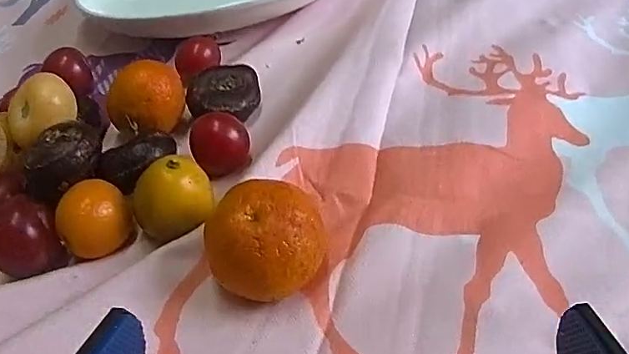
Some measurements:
**Question:** Which fits the blank to make this true, farther from or closer to: 'the orange at (264, 236) is ___ the camera than the dark fruit at (227, 89)'?
[A] closer to
[B] farther from
**Answer:** [A] closer to

**Question:** To move the cloth at (515, 130) closer to the middle of the picture, which way would it have to go, left or right?
[A] left
[B] right
**Answer:** [A] left

